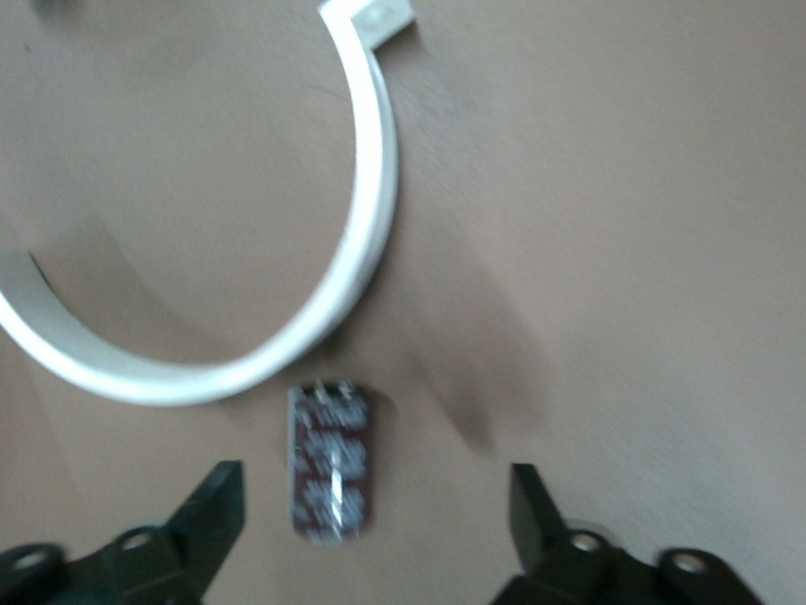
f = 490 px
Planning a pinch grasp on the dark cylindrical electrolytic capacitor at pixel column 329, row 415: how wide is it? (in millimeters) 26 mm.
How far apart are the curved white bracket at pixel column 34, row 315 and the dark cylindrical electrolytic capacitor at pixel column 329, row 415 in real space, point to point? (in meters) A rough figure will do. 0.12 m.
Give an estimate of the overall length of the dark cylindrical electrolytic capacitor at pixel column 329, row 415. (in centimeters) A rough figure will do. 5 cm.
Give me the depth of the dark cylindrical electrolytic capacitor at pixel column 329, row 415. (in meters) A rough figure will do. 0.16 m.
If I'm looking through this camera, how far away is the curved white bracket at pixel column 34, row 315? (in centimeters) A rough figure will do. 18 cm.
